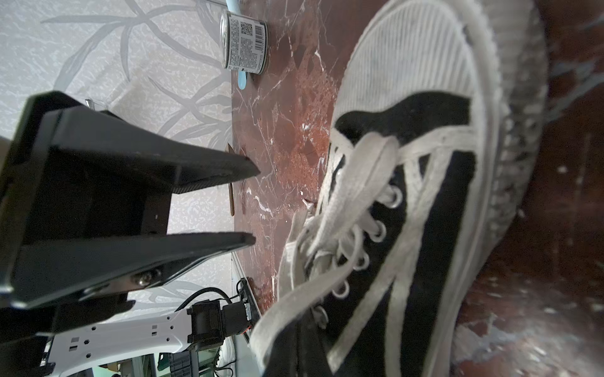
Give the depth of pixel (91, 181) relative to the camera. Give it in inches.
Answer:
4.0
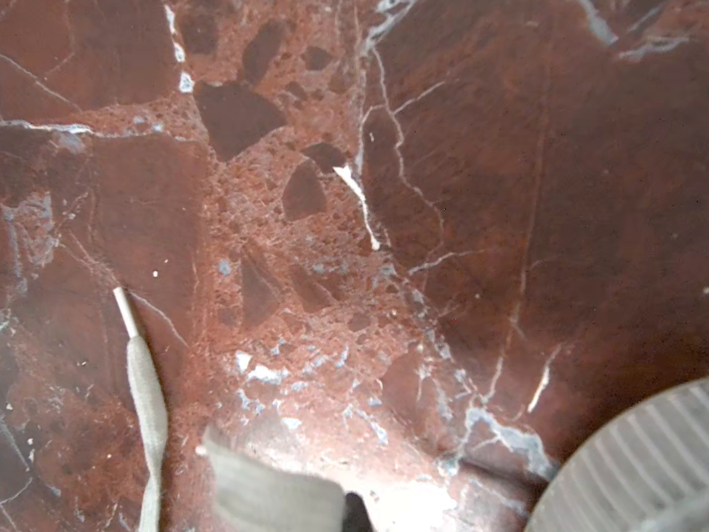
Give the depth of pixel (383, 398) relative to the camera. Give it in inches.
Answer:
5.7
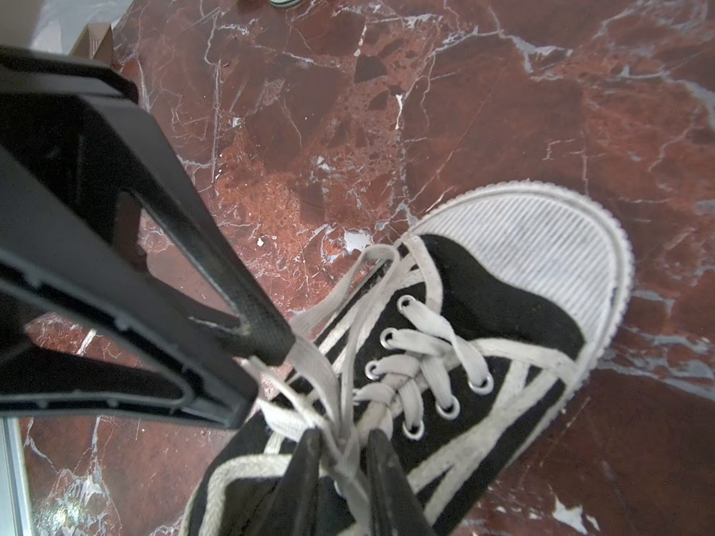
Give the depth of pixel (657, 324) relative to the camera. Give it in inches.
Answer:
5.4
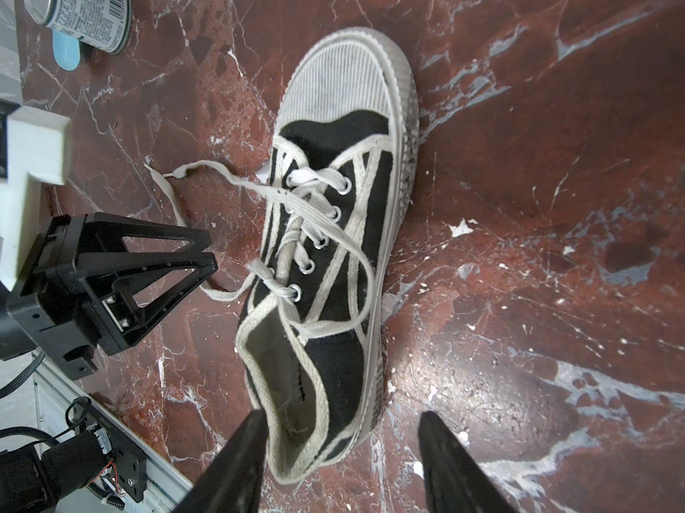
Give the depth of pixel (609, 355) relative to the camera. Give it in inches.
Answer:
5.7
